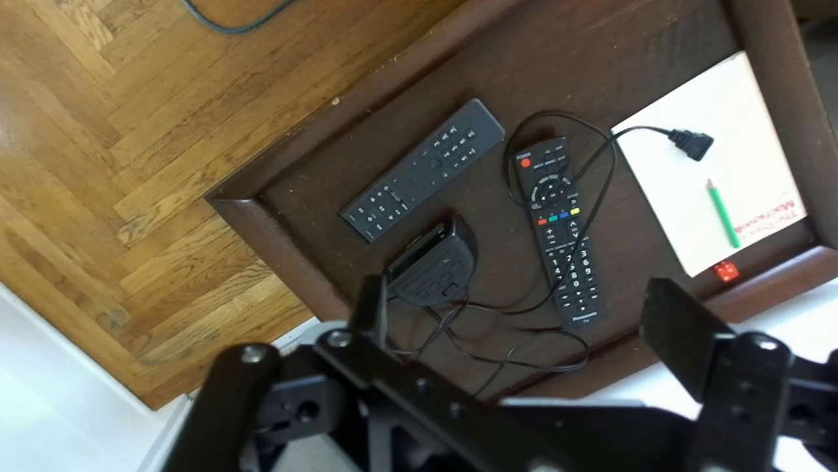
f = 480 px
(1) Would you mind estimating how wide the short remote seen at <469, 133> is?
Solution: Around 4 cm
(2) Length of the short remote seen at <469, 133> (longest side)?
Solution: Around 17 cm
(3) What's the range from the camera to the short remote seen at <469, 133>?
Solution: Around 43 cm
